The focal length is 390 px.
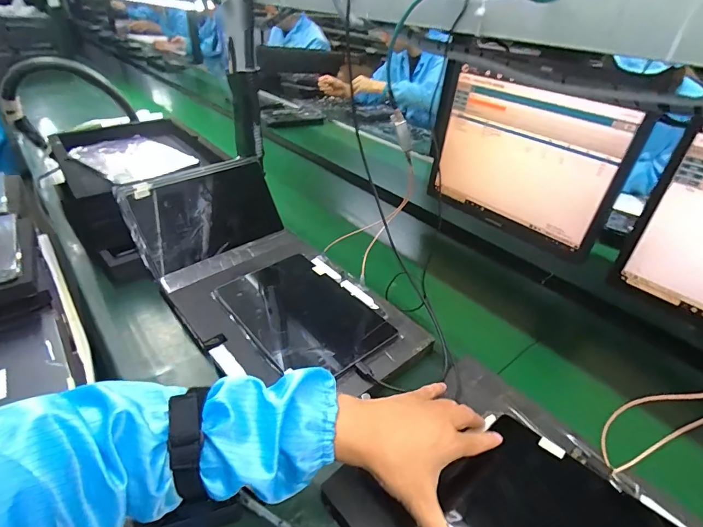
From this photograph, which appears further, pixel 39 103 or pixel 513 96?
pixel 39 103

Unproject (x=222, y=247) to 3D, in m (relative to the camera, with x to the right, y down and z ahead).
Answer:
(-0.232, -0.029, 0.697)

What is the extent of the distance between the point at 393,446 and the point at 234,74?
663 mm

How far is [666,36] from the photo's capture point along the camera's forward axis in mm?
290

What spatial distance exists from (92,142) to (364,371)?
77.1 cm

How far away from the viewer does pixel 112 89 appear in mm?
839

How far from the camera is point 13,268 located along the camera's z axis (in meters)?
0.586

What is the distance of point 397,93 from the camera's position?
1.579 m

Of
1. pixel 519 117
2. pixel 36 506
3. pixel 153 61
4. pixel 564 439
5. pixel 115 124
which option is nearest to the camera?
pixel 36 506

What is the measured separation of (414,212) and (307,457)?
702 mm

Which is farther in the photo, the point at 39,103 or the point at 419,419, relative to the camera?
the point at 39,103

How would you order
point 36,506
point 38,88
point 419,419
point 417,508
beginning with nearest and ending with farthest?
point 36,506, point 417,508, point 419,419, point 38,88

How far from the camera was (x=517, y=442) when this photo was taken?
42.6cm

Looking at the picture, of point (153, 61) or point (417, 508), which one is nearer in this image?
point (417, 508)

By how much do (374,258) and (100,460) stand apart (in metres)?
0.537

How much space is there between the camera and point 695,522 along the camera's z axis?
0.382 meters

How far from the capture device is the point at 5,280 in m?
0.577

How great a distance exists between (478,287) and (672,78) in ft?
1.764

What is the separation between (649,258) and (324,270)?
516 mm

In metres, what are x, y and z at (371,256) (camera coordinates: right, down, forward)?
(0.039, -0.013, 0.744)

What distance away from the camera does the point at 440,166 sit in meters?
0.846

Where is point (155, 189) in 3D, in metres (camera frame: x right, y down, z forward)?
(-0.331, -0.124, 0.656)

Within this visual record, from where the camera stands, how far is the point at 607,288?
678mm
